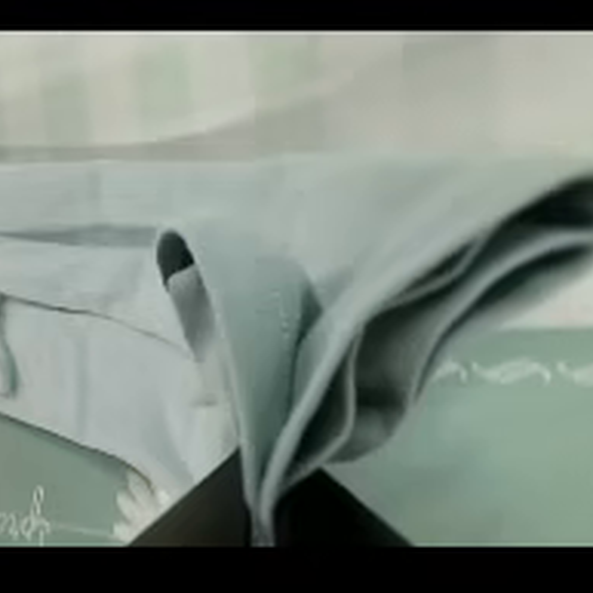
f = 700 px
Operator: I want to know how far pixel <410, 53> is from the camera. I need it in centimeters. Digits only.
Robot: 32.6
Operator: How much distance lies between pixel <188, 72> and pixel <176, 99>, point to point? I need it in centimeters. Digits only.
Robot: 1.6
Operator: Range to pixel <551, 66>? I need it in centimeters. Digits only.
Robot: 29.7
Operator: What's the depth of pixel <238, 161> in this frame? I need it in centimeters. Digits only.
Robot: 37.3
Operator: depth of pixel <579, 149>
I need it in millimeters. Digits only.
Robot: 293
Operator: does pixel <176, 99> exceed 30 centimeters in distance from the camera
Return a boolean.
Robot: true
